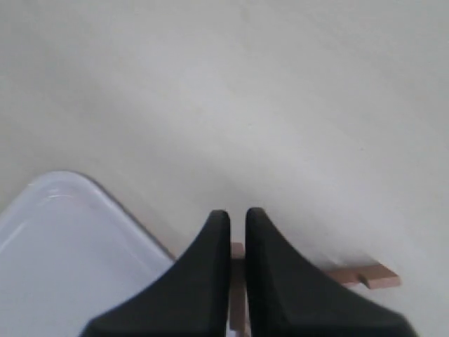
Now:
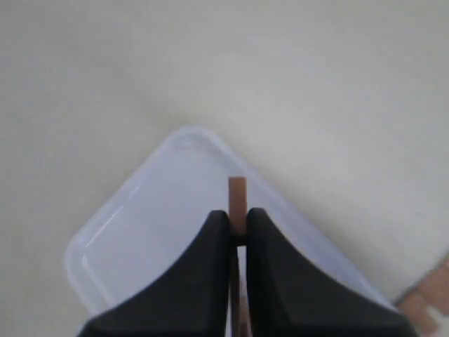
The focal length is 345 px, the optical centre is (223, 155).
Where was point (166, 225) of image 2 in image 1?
[37, 300]
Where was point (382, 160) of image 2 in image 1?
[290, 221]
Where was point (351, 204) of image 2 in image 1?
hidden
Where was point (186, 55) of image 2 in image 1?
[65, 81]
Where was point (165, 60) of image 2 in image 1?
[37, 84]
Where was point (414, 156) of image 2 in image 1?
[323, 217]
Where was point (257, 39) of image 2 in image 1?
[155, 69]
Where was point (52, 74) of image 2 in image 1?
out of view
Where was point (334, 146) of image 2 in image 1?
[241, 203]
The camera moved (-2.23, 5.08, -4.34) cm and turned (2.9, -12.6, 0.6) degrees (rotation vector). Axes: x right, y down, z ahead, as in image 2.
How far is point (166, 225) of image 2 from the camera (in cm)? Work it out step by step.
Same point in image 1: (37, 300)
Lens distortion: small
Corrected for the turn = (37, 300) rotated by (-2.9, 12.6, -0.6) degrees = (124, 309)
Disparity in y = 309 - 225 = 84 px
Pixels from centre = 309 - 155 = 154 px
Depth = (focal length * move down - pixels from centre * move ahead) / disparity = (345 * 5.08 - 154 * (-4.34)) / 84 = (1752.6 - (-668.36)) / 84 = 2420.96 / 84 = 28.8 cm
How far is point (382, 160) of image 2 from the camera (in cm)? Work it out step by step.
Same point in image 1: (290, 221)
Lens distortion: small
Corrected for the turn = (290, 221) rotated by (-2.9, 12.6, -0.6) degrees = (376, 244)
Disparity in y = 244 - 160 = 84 px
Pixels from centre = 244 - 155 = 89 px
Depth = (focal length * move down - pixels from centre * move ahead) / disparity = (345 * 5.08 - 89 * (-4.34)) / 84 = (1752.6 - (-386.26)) / 84 = 2138.86 / 84 = 25.5 cm
